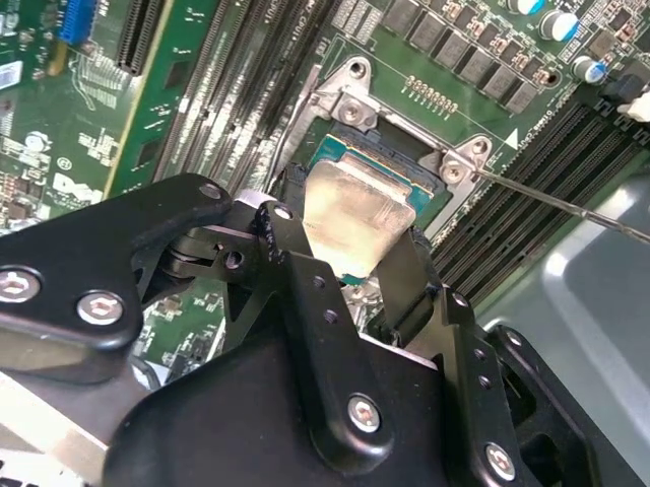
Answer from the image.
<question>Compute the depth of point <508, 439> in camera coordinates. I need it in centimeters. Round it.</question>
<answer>7 centimeters</answer>
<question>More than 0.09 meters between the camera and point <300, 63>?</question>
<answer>yep</answer>
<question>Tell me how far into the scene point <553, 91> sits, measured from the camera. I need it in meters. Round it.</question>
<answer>0.14 meters</answer>
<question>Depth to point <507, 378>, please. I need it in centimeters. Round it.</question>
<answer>11 centimeters</answer>
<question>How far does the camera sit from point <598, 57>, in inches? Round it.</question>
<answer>5 inches</answer>
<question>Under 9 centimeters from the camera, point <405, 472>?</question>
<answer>yep</answer>
